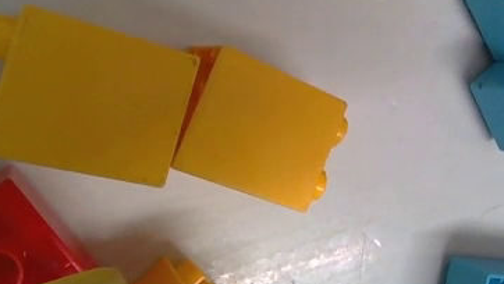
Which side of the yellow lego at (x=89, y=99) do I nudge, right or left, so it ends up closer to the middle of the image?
left
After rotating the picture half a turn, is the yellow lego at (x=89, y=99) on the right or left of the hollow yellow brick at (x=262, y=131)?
right
